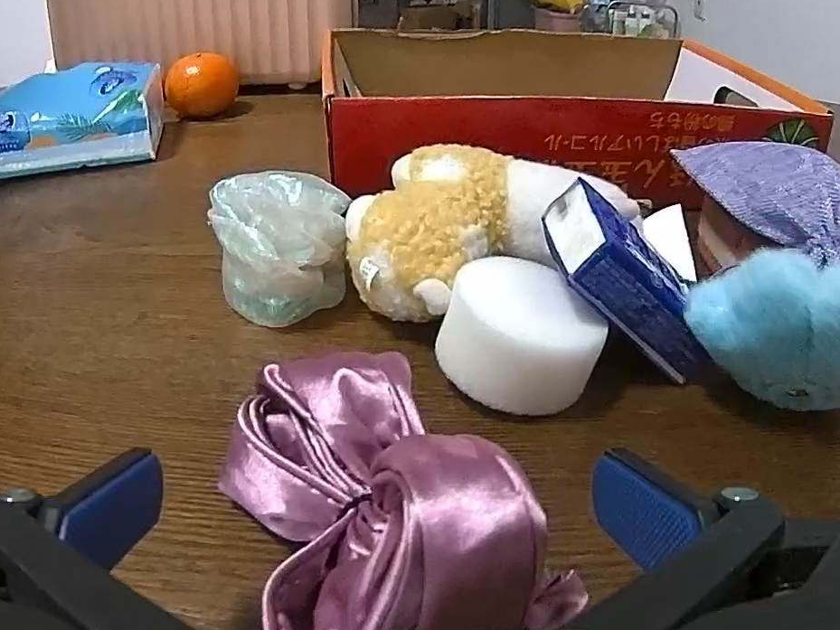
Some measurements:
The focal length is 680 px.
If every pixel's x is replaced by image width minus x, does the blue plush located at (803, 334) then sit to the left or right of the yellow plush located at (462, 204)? left
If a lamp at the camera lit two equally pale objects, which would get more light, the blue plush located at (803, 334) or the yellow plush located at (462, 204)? the blue plush
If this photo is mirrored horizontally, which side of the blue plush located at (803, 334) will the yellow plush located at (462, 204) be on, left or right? right
